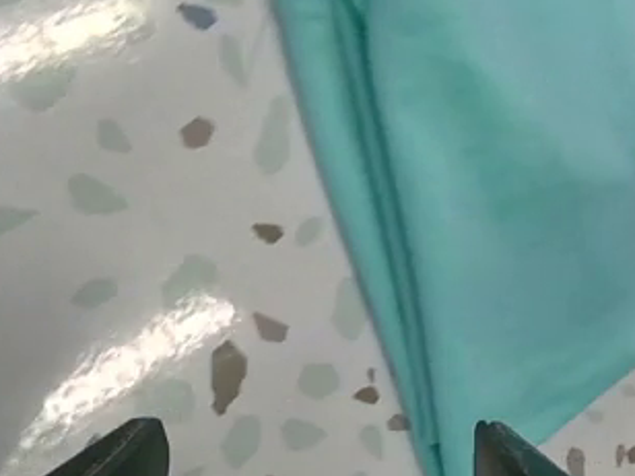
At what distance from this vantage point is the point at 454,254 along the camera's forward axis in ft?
0.86

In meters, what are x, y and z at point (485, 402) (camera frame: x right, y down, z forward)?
(0.059, 0.057, 0.274)

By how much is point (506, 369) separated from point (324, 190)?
9.3 centimetres

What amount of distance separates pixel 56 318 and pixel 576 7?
8.54 inches

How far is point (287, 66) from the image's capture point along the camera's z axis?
24.4 cm

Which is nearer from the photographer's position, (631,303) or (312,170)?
(312,170)

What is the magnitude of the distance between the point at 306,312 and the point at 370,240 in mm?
31

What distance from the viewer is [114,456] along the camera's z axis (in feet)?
0.39

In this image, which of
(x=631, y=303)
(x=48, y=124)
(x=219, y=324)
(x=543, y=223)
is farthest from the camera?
(x=631, y=303)

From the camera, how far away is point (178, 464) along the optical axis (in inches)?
8.66

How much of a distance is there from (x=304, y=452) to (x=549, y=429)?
0.11 metres

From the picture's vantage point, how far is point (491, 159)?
0.834 feet

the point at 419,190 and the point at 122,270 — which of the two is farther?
the point at 419,190

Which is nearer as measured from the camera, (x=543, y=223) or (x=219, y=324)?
(x=219, y=324)

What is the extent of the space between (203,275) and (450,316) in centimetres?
8.6

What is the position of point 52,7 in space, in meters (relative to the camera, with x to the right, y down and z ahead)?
(-0.064, -0.056, 0.203)

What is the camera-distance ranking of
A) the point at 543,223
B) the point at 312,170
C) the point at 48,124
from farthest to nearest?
the point at 543,223 → the point at 312,170 → the point at 48,124

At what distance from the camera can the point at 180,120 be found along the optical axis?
22.3 cm

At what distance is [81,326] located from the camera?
20.5 cm

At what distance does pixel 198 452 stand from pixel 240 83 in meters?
0.10

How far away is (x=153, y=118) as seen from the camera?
0.22m

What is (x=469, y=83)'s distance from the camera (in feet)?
0.80

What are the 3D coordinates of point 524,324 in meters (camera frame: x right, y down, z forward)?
(0.074, 0.031, 0.281)
